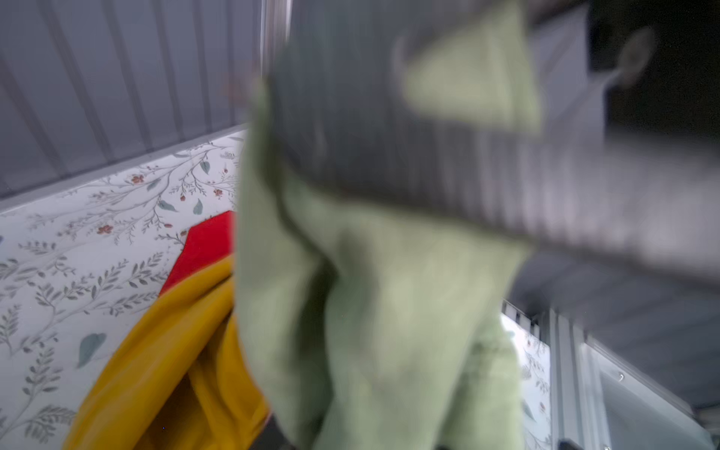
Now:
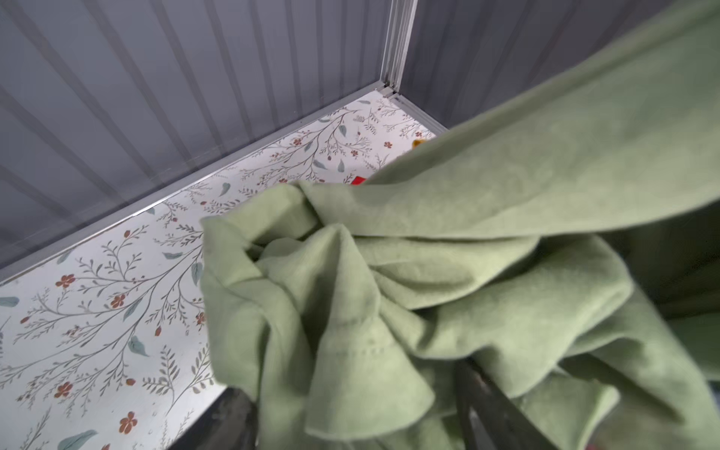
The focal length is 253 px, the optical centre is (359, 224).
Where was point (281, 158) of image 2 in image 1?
[108, 199]
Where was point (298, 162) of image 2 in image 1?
[135, 204]
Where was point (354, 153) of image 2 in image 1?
[218, 193]
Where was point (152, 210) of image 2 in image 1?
out of view
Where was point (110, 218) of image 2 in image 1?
out of view
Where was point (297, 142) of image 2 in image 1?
[137, 179]
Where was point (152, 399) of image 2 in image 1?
out of view
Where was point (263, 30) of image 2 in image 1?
[70, 40]
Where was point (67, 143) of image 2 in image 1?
out of view
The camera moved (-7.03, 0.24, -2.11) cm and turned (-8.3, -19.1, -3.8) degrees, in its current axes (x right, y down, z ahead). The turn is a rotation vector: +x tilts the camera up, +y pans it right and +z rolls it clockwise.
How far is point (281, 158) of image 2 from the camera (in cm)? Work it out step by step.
Same point in image 1: (108, 199)
Lens distortion: small
With the camera's turn undone = (108, 199) rotated by (8.3, 19.1, 3.8) degrees = (236, 159)
Parallax in x = 236 − 281 = -45 px
Pixels from centre = 236 − 359 = -123 px
Depth = (focal length × move right − pixels from centre × move ahead) / parallax = (253 × (-7.03) − (-123) × (-2.11)) / (-45) = (-1778.59 − 259.53) / (-45) = -2038.12 / (-45) = 45.3 cm
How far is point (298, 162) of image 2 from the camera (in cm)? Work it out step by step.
Same point in image 1: (135, 204)
Lens distortion: small
With the camera's turn undone = (135, 204) rotated by (8.3, 19.1, 3.8) degrees = (254, 164)
Parallax in x = 254 − 298 = -44 px
Pixels from centre = 254 − 359 = -105 px
Depth = (focal length × move right − pixels from centre × move ahead) / parallax = (253 × (-7.03) − (-105) × (-2.11)) / (-44) = (-1778.59 − 221.55) / (-44) = -2000.14 / (-44) = 45.5 cm
